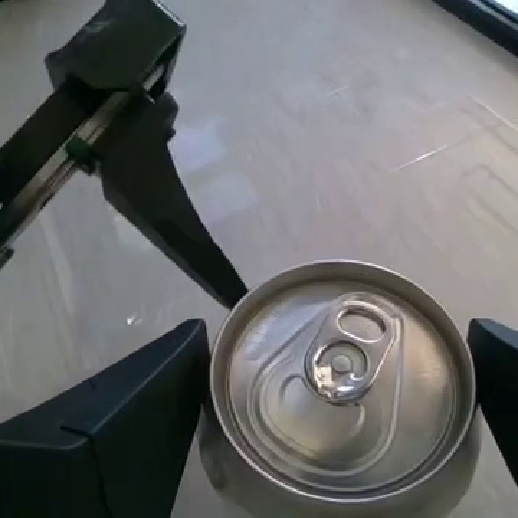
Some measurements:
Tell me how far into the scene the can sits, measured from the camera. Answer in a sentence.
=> Relative to the camera, the can sits at a depth of 93 mm.
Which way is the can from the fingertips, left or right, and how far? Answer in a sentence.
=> Relative to the jaws, the side-to-side position of the can is 2 mm to the left.
